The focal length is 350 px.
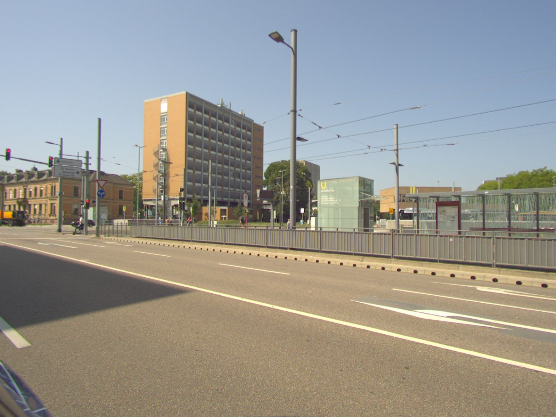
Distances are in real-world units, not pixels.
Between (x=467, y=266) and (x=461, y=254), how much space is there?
0.36 meters

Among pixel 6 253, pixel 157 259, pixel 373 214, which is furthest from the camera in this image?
pixel 373 214

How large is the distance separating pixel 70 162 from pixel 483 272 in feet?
99.9

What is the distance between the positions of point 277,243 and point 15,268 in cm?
863

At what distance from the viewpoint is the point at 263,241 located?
1494 cm

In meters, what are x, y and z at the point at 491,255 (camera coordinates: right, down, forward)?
(5.72, 1.23, 9.12)

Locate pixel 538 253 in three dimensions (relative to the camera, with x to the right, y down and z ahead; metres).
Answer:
(6.46, 1.10, 8.44)

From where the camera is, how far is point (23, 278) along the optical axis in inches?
331

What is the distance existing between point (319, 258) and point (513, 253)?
602 centimetres

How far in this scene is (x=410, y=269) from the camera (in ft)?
33.1

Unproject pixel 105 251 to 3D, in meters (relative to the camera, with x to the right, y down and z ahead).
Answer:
(-7.57, 1.85, 15.45)

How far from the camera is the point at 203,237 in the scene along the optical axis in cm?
1784

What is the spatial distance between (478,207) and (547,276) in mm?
11744

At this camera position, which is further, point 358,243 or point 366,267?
point 358,243

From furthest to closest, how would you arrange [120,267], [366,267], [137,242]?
[137,242]
[366,267]
[120,267]

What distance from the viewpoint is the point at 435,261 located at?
34.7 ft

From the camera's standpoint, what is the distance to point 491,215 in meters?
18.4

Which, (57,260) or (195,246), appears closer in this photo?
(57,260)

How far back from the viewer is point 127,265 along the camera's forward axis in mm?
10583

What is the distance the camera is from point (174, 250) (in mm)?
17133

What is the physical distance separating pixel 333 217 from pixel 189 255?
13.3m

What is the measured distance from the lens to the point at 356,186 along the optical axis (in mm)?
24451
